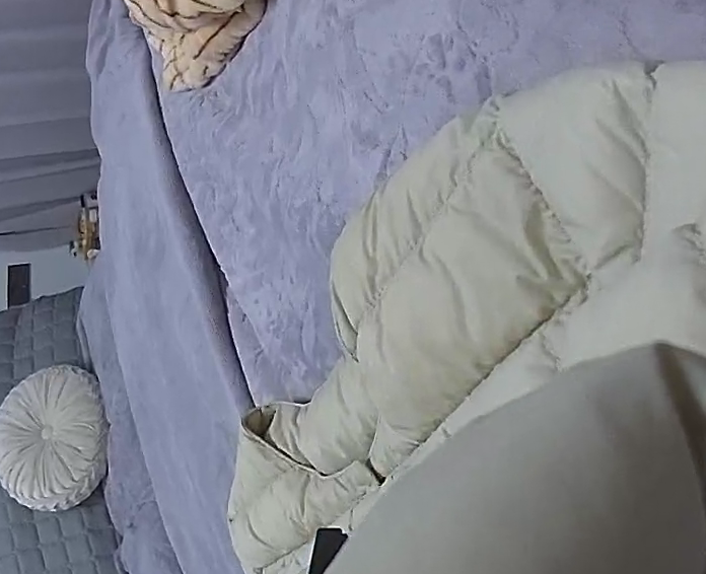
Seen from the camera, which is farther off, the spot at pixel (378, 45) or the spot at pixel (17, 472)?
The spot at pixel (17, 472)
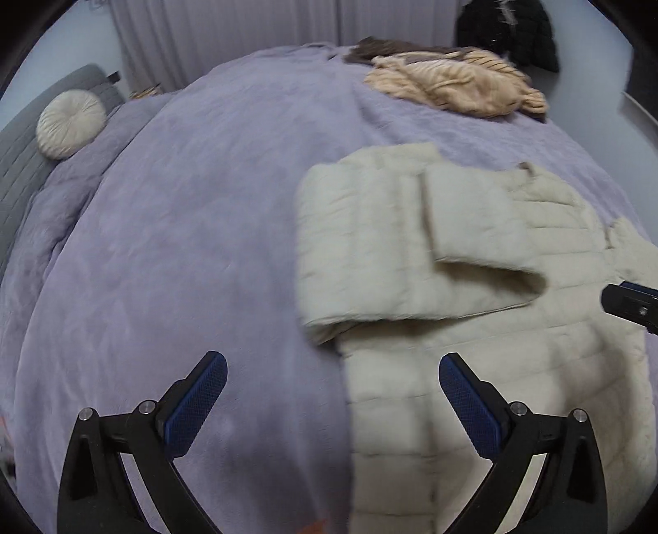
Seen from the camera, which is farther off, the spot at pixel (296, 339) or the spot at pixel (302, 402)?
The spot at pixel (296, 339)
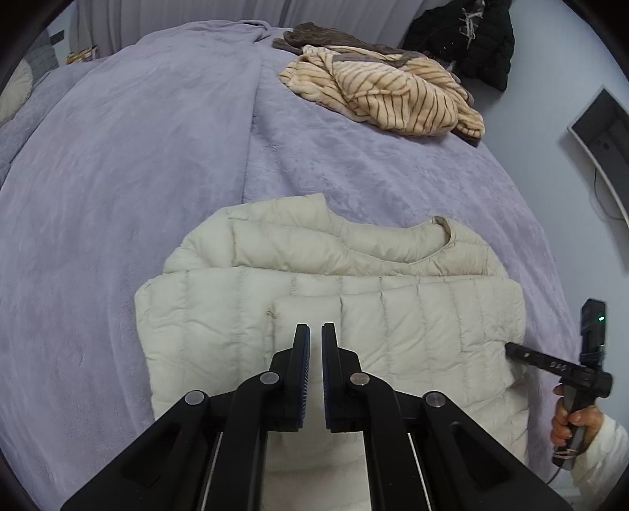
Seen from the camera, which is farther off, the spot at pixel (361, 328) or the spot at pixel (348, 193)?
The spot at pixel (348, 193)
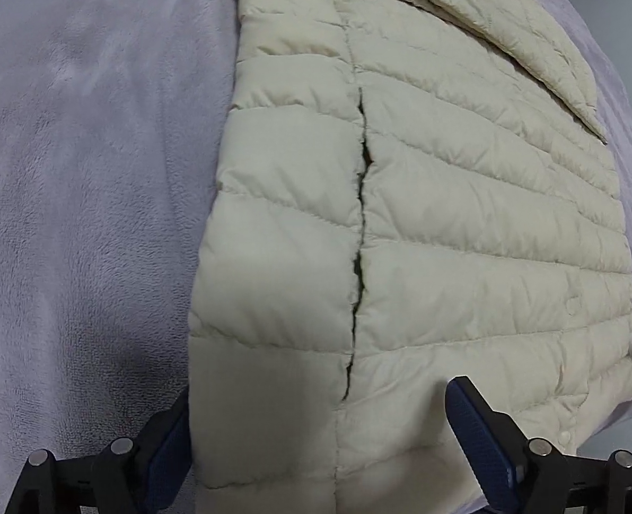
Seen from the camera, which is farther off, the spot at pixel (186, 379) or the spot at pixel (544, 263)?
The spot at pixel (544, 263)
